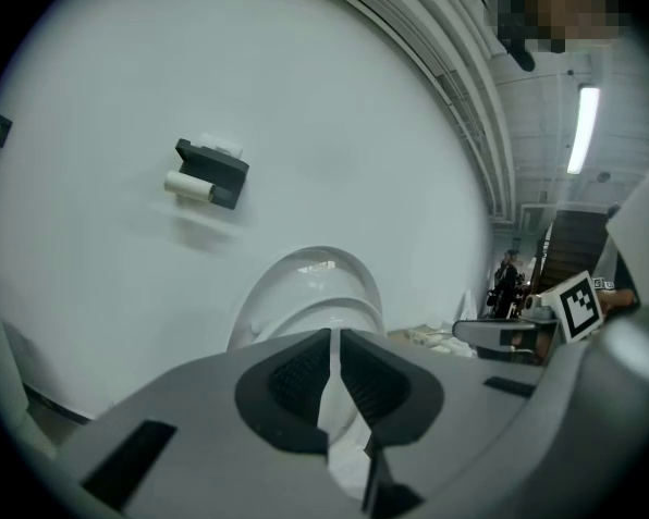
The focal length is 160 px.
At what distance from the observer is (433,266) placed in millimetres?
993

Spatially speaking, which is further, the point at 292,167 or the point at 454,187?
the point at 454,187

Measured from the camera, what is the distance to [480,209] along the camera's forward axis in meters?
1.758

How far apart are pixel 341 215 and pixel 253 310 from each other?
0.421m

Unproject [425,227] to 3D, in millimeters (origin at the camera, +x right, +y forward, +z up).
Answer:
(596, 866, 185)

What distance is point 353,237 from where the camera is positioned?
59.4 cm

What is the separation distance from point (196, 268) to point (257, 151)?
348mm

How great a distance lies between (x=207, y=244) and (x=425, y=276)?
1110 mm

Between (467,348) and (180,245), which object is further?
(467,348)

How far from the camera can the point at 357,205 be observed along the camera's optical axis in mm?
584

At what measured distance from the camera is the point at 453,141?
3.560ft

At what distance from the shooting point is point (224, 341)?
195 mm

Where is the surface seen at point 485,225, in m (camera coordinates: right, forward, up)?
(2.626, 1.985, 0.532)

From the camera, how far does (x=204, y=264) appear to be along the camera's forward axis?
1.214 ft

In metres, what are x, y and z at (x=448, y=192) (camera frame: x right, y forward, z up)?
(0.950, 1.019, 0.517)

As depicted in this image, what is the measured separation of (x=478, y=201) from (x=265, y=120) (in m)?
2.633

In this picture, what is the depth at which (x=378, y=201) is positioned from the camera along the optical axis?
637 millimetres

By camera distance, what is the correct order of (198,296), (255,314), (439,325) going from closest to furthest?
1. (255,314)
2. (198,296)
3. (439,325)

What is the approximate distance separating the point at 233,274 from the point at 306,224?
25.3 centimetres

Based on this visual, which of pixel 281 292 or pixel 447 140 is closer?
pixel 281 292

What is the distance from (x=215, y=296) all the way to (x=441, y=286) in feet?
4.713

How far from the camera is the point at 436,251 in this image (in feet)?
3.233

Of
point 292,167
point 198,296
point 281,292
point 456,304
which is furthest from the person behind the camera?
point 456,304
